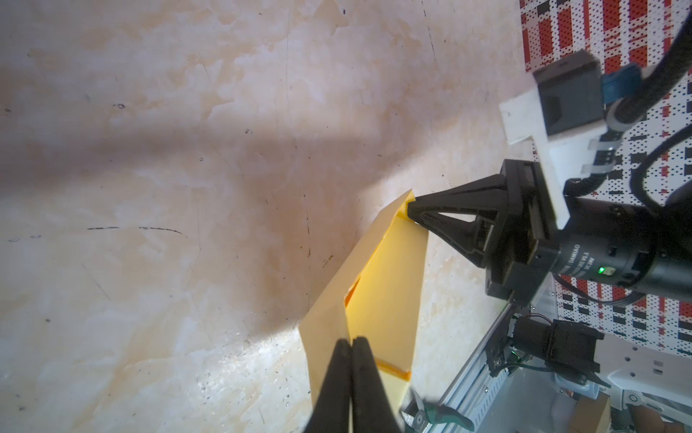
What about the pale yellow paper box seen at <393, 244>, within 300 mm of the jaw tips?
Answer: Yes.
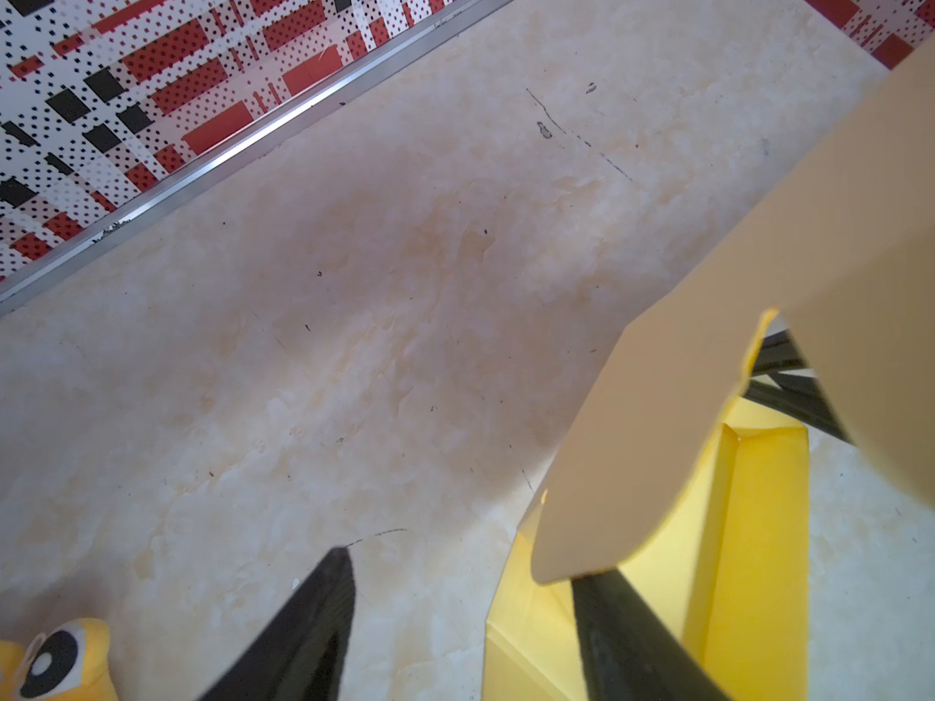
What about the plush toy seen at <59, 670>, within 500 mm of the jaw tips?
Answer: Yes.
